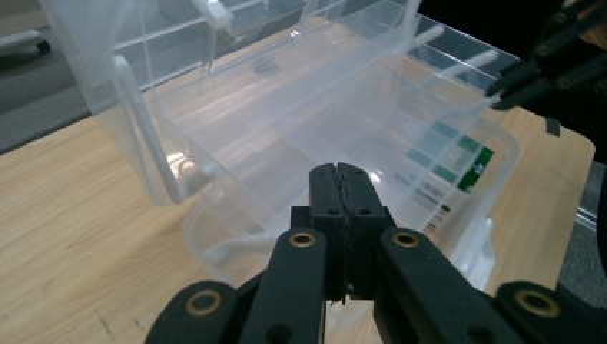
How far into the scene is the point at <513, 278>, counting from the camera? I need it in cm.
Approximately 33.8 centimetres.

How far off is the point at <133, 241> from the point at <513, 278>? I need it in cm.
Estimated: 41.6 centimetres.

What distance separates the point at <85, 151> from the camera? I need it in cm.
Roughly 41.0 centimetres from the viewpoint.

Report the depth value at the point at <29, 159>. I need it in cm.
The point at <29, 159> sits about 39.4 centimetres away.

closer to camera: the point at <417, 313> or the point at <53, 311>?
The point at <417, 313> is the nearer one.

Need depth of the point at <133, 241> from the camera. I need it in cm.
Close to 33.6 centimetres.

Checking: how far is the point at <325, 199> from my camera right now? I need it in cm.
Its depth is about 9.0 centimetres.

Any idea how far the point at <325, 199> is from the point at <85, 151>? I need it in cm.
Around 43.8 centimetres.

